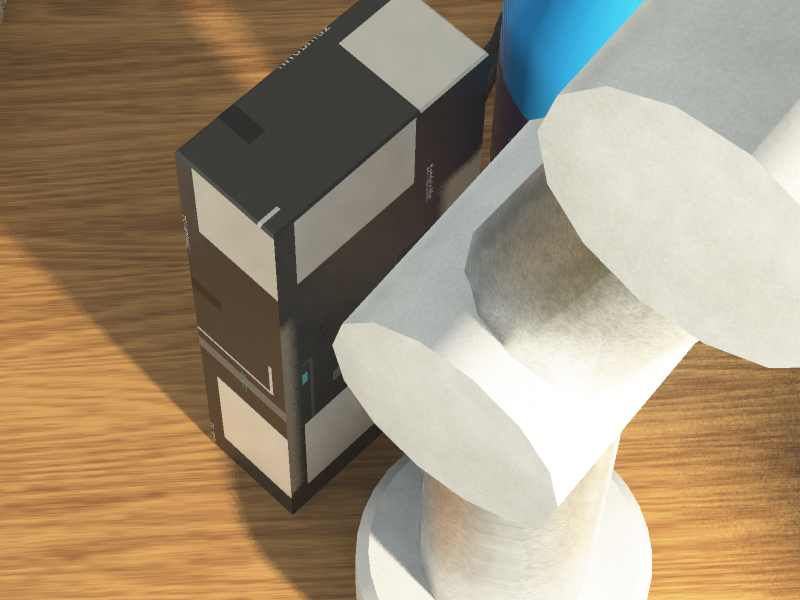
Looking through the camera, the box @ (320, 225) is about 0.632 m away.
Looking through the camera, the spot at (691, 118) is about 0.406 m away.
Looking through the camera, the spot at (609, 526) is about 0.737 m away.
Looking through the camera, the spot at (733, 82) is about 0.409 m away.
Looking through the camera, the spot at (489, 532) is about 0.655 m away.
